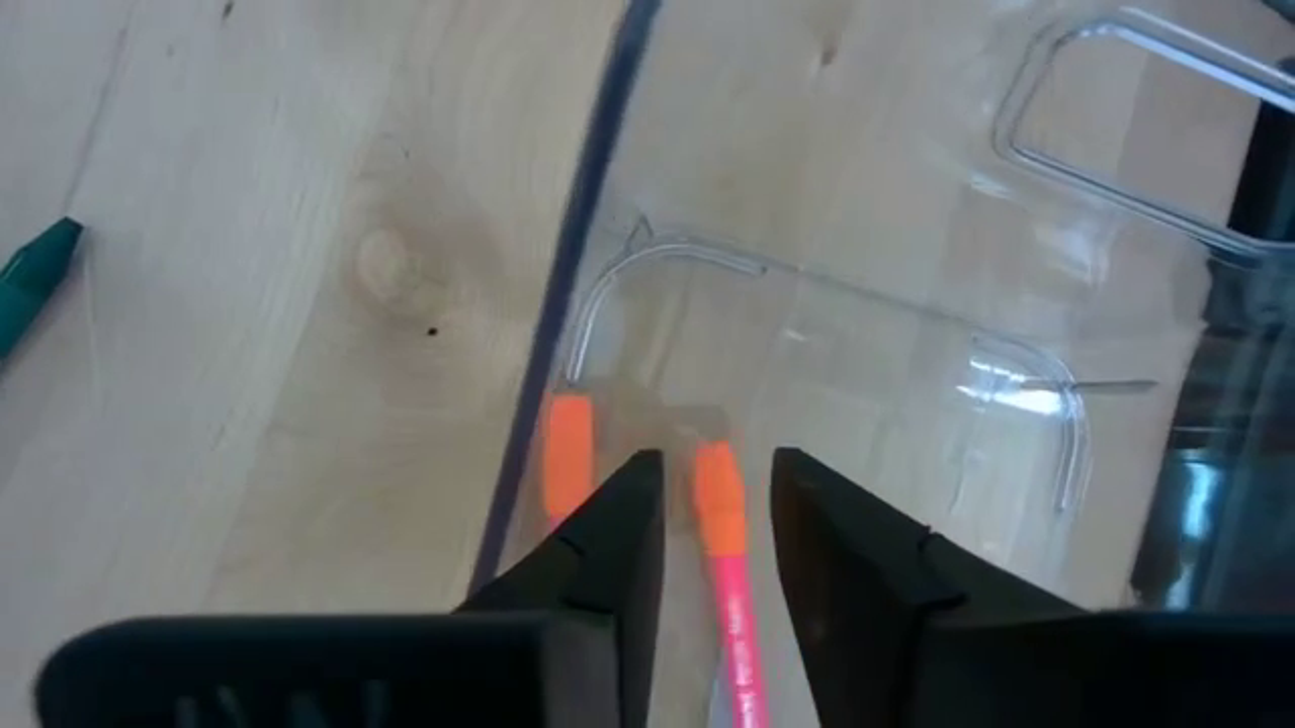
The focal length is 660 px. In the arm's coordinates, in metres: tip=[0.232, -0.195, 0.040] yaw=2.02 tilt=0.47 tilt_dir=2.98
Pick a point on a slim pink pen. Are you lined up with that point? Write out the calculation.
Slim pink pen: at (723, 577)
Spot straight below the gripper: (638, 455)
Error right in the picture ~ 0.019 m
Error up in the picture ~ -0.028 m
Picture right, in the arm's axes = (cos(yaw), sin(yaw)) = (cos(2.02), sin(2.02)) = (-0.434, 0.901)
Picture up, in the arm's axes = (-sin(yaw), cos(yaw)) = (-0.901, -0.434)
Move = error right * picture right + error up * picture up = 0.019 * (-0.434, 0.901) + (-0.028) * (-0.901, -0.434) = (0.017, 0.029) m
Target = tip + move = (0.232, -0.195) + (0.017, 0.029) = (0.249, -0.166) m
Distance to move = sqrt(0.017**2 + 0.029**2) = 0.034 m
Lined up (within 0.02 m)? 0.034 >= 0.02, so no
